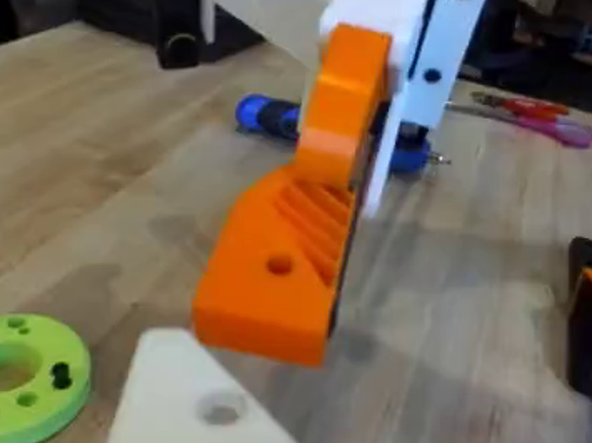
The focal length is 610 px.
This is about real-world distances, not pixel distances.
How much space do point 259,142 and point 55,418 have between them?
1.304 feet

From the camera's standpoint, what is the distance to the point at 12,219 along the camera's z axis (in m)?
0.473

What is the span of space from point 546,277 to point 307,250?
39.4 cm

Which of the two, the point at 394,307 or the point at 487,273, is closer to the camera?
the point at 394,307

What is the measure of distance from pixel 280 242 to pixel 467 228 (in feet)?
1.350

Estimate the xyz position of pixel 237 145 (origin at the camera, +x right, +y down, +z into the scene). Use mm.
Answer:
(-60, -78, 634)

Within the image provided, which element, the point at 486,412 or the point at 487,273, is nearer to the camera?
the point at 486,412

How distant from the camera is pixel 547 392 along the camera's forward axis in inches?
15.60

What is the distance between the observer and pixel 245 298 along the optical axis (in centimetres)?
16.5

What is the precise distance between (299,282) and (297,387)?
21.8cm

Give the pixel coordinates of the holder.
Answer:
[192, 427]

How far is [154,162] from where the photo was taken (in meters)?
0.579

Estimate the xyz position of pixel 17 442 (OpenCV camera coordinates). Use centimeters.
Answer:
(-14.0, 11.1, 30.0)

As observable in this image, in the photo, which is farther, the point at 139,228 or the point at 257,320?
the point at 139,228

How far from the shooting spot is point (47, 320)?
0.359 meters

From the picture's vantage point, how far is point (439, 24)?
0.254 metres

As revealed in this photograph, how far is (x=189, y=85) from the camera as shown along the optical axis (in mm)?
750

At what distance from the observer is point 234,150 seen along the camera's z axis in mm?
623
